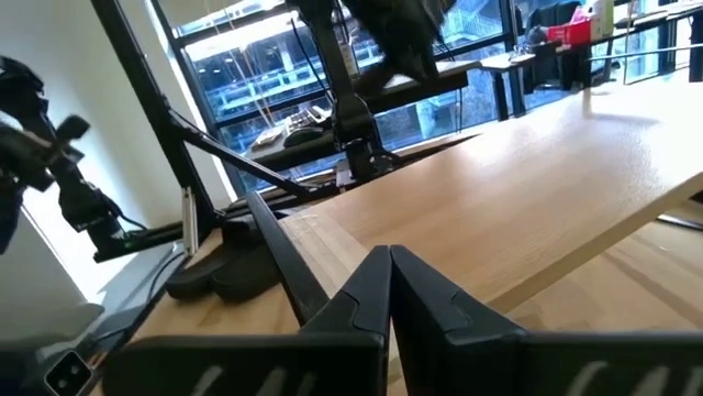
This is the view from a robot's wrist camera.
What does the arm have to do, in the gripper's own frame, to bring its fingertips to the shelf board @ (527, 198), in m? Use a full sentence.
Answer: Measured from the fingertips in the end effector's frame, the shelf board @ (527, 198) lies 0.10 m to the right, 0.02 m down and 0.12 m forward.
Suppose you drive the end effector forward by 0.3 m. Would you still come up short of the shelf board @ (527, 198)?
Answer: no
